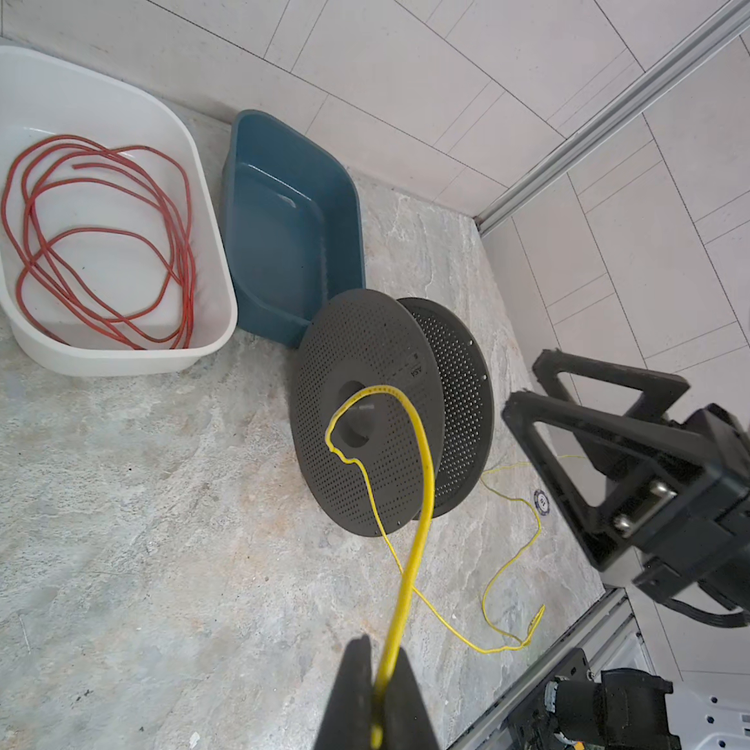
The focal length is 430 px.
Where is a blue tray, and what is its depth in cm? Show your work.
Location: (290, 213)
Opposite edges: (281, 122), (300, 339)
Span in the image = √((300 - 281)² + (339 - 122)²) = 218 px
Real span ≈ 25.2 cm
Depth = focal length × real span / span in the image = 430 × 25.2 / 218 = 49.7 cm
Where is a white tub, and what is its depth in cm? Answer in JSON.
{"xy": [31, 98], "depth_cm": 35.6}
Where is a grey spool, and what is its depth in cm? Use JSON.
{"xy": [457, 353], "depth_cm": 36.5}
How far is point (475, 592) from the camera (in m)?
0.55
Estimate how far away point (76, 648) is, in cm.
29.2
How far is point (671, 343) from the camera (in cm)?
71.6
